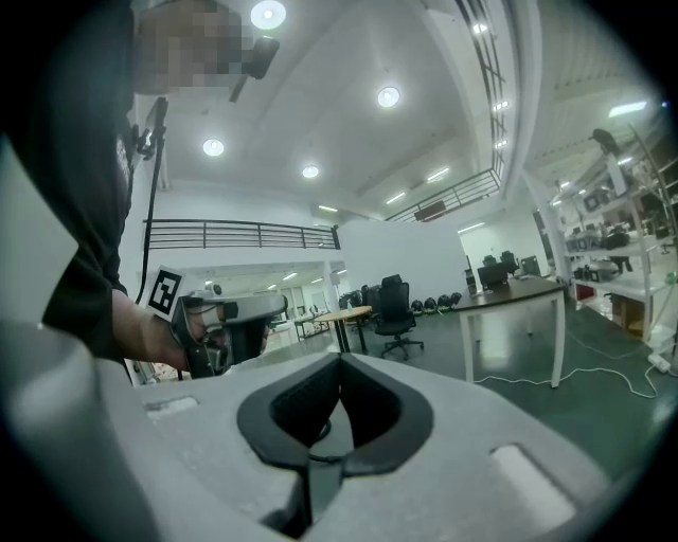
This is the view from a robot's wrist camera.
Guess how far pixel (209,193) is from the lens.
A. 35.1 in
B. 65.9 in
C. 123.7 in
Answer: C.
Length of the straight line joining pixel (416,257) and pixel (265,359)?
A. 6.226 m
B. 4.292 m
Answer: B.
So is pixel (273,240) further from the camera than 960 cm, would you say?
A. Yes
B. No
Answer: B.
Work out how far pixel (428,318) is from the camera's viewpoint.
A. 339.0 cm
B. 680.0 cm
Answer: A.
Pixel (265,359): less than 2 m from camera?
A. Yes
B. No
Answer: B.
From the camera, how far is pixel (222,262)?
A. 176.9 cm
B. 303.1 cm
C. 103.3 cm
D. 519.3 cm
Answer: B.
